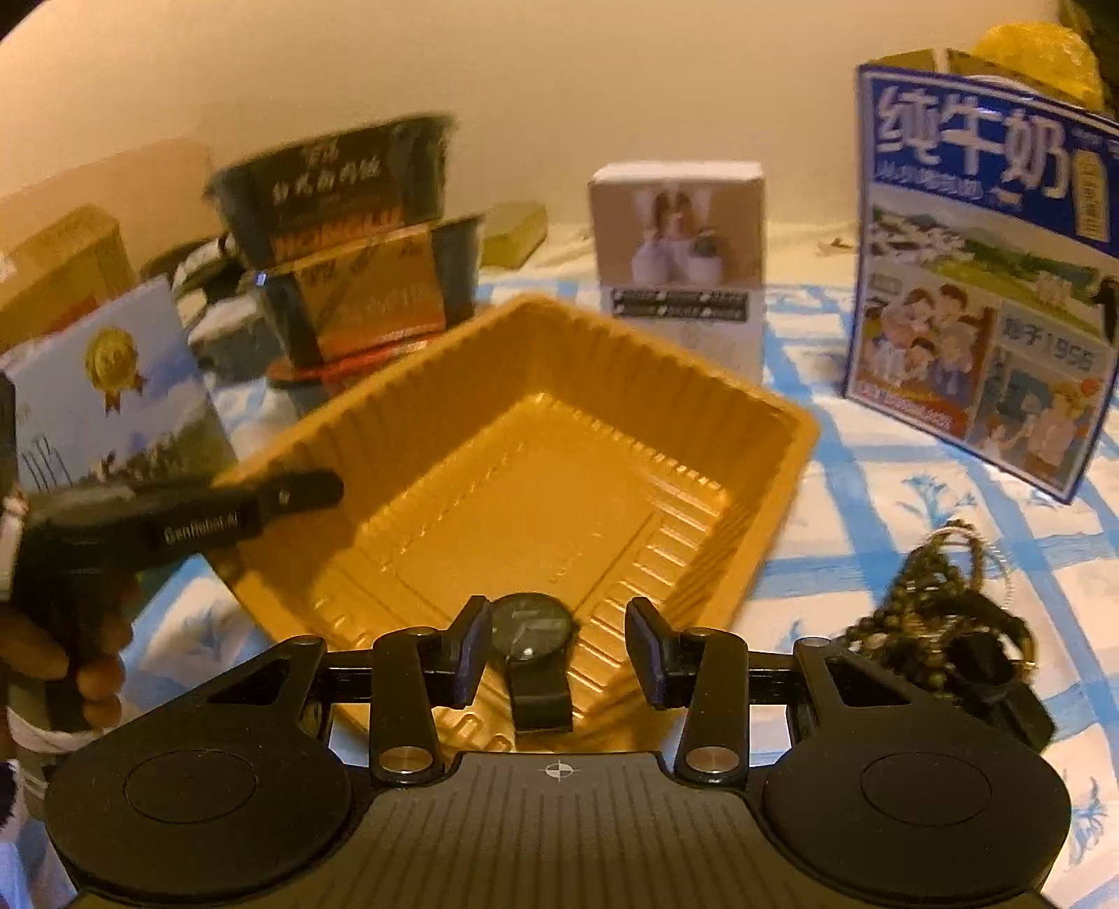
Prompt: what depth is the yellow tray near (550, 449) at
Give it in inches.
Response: 13.2 inches

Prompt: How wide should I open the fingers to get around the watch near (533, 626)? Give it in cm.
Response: 2.9 centimeters

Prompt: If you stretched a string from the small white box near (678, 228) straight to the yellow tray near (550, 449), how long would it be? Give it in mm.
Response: 195 millimeters

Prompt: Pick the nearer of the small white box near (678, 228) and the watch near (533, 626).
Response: the watch

